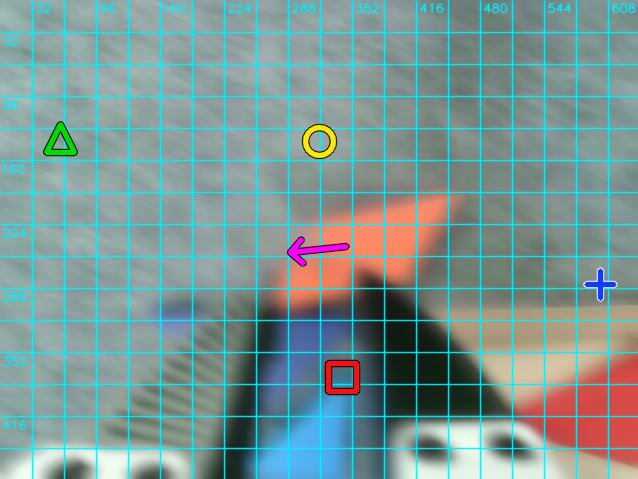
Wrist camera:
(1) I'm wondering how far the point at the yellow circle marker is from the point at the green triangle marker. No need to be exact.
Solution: ~8 cm
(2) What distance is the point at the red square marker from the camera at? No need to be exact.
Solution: ~16 cm
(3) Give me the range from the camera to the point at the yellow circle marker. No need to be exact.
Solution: ~16 cm
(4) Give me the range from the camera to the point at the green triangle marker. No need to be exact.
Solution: ~16 cm
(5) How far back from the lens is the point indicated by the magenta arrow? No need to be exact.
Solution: ~16 cm
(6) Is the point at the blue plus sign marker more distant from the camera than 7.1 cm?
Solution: yes
